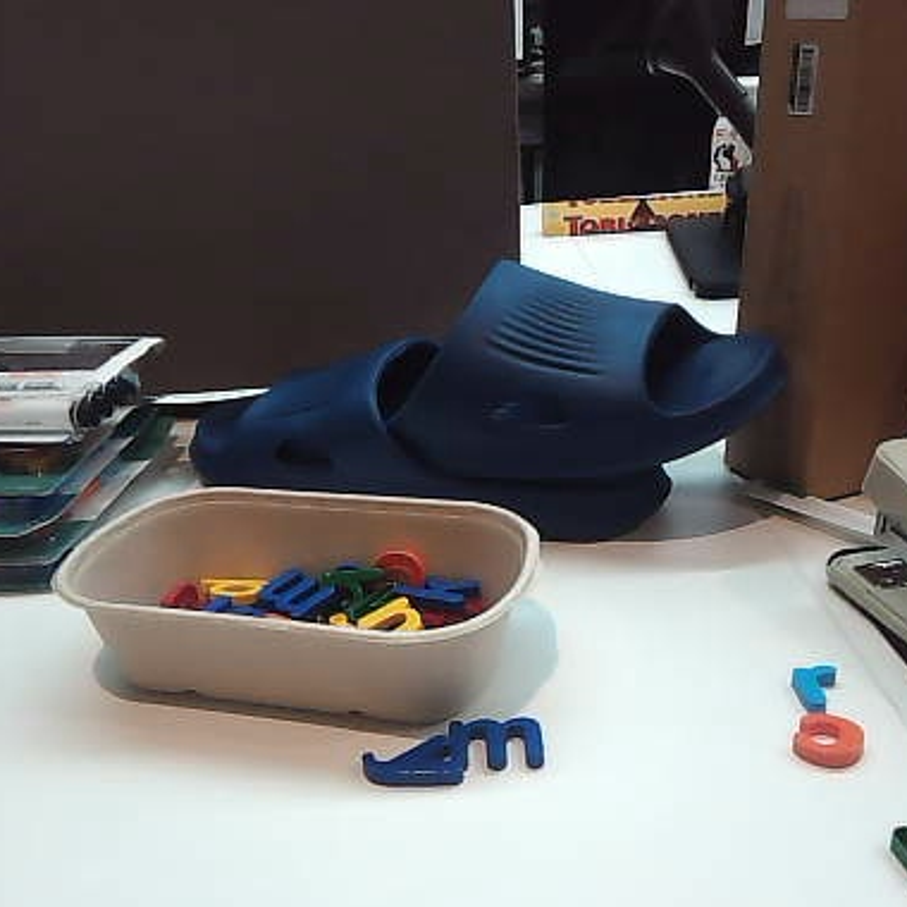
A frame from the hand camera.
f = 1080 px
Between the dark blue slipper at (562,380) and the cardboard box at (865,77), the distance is 17.7 centimetres.
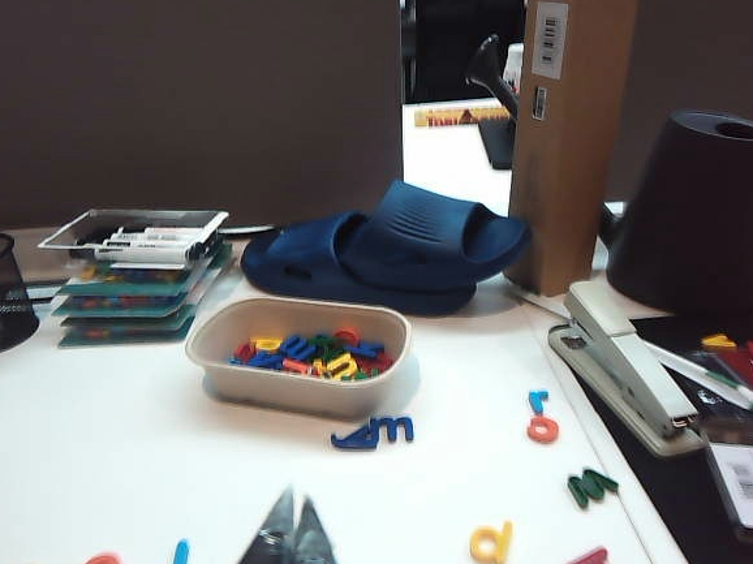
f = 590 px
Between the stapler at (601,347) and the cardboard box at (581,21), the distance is 26.9 centimetres.
